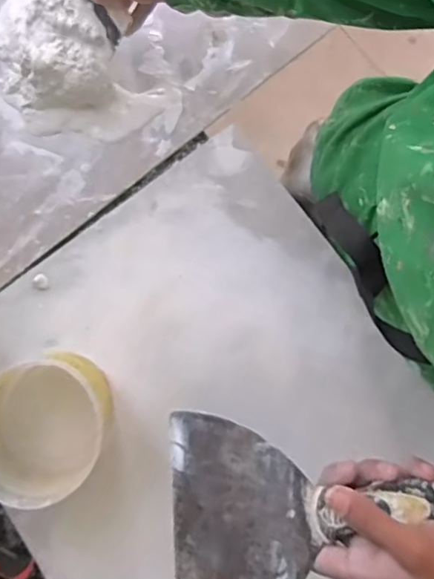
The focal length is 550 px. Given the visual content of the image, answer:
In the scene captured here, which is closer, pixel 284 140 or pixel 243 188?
pixel 243 188

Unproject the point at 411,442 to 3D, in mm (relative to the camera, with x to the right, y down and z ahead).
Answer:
(187, 133, 595)

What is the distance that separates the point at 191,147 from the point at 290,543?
37.1 centimetres

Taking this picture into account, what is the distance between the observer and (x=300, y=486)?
45.5 centimetres

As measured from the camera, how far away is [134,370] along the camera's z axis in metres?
0.597

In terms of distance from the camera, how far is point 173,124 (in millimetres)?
593

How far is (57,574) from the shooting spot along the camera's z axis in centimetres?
60.6

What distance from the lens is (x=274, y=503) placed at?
45.5 centimetres

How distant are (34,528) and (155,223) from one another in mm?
308

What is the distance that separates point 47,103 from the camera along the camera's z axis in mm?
577

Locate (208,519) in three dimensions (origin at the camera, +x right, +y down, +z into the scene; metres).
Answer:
(-0.007, 0.154, 0.460)

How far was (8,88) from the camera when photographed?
22.98 inches

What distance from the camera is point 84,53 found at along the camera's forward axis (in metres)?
0.535

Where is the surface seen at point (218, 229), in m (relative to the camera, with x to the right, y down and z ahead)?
(0.001, -0.073, 0.599)

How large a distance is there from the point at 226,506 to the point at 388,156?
283mm

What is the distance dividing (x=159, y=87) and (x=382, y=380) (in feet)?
1.272

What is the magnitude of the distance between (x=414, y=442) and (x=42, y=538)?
36.5 centimetres

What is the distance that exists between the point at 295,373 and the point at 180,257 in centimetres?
16.5

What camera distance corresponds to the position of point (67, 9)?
0.523 meters
